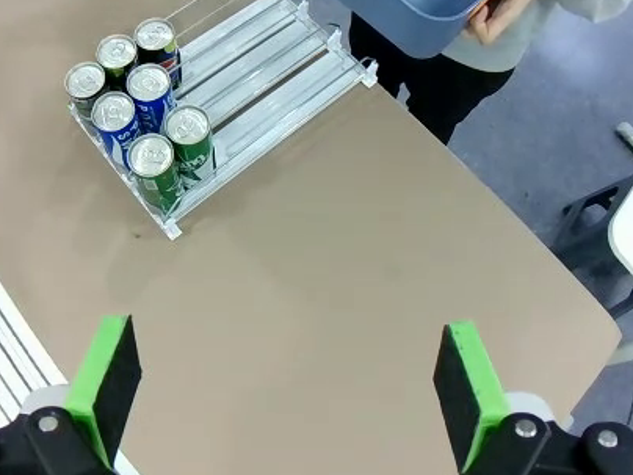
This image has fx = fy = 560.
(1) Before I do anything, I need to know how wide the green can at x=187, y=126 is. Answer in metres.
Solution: 0.046
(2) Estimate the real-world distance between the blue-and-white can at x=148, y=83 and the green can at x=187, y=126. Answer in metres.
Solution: 0.075
